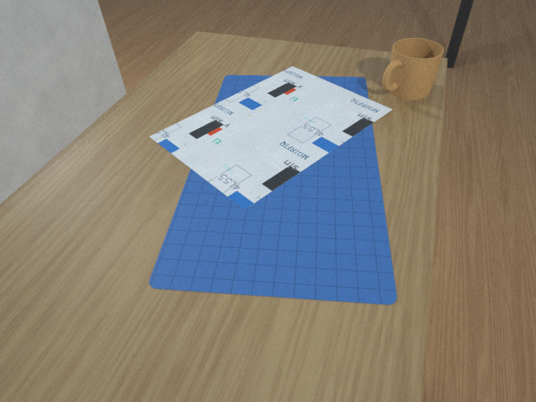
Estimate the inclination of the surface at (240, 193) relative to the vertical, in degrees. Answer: 90°
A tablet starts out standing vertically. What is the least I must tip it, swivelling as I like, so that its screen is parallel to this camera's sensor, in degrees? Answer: 44°
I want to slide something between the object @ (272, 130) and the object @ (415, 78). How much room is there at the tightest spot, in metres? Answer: 0.022 meters
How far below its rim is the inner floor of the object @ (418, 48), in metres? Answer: 0.062 meters
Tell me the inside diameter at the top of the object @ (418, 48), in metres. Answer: 0.070 meters
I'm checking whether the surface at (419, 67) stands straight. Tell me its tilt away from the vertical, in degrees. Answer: 2°
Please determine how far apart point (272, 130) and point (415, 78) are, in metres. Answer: 0.228 meters
